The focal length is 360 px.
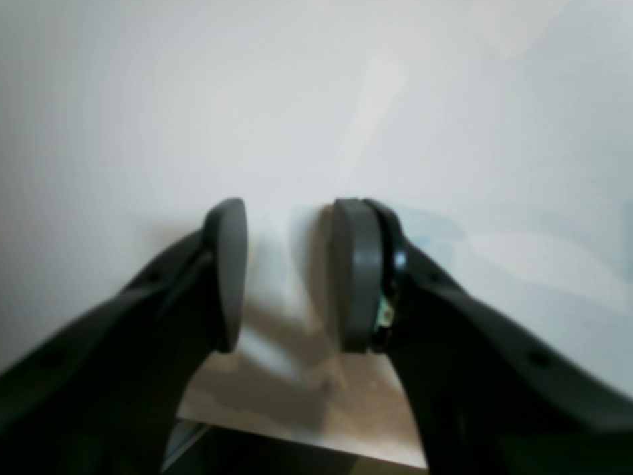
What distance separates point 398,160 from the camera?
12.0 cm

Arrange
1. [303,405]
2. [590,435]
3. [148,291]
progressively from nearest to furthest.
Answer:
[590,435], [148,291], [303,405]

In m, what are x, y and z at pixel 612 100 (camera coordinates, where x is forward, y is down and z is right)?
(0.094, -0.034, 0.074)

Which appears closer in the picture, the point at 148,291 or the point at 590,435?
the point at 590,435

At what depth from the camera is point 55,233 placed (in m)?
0.211

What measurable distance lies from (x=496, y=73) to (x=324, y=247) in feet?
0.252

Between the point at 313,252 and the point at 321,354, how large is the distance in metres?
0.046

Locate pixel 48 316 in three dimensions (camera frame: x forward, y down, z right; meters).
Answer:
(0.239, 0.055, -0.185)

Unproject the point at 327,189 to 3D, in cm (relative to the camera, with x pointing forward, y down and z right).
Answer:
(13.3, -1.7, 0.4)

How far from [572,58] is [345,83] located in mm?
61

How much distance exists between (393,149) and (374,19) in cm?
3.9

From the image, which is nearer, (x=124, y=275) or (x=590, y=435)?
(x=590, y=435)

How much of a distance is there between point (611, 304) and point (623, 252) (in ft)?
0.051

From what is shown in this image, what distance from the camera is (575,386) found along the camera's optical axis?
5.4 cm

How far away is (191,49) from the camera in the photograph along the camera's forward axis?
0.138 metres

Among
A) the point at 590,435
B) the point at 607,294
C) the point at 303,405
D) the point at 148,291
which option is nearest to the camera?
the point at 590,435

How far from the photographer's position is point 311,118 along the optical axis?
12.7 cm

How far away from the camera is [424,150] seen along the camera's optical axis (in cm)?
11.6

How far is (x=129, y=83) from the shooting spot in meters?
0.156

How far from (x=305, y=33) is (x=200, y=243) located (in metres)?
0.078

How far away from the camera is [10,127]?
7.88 inches

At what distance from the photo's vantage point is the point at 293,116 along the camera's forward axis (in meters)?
0.130

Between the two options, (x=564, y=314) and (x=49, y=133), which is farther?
(x=49, y=133)
